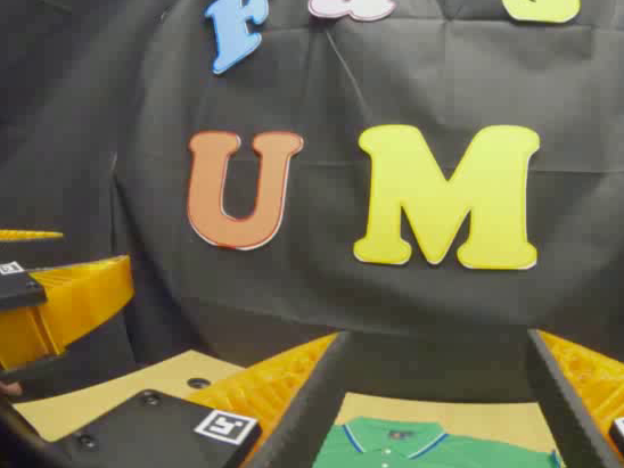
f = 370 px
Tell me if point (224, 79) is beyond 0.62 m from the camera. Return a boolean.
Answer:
True
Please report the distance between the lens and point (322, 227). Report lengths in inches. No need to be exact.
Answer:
About 29 in from the camera.
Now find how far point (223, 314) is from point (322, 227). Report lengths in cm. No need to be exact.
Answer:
approx 35 cm
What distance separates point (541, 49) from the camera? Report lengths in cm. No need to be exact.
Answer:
56 cm from the camera.
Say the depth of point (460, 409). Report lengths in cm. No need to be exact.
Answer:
It's about 63 cm away.
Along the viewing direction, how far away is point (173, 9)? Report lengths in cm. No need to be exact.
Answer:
Roughly 91 cm.
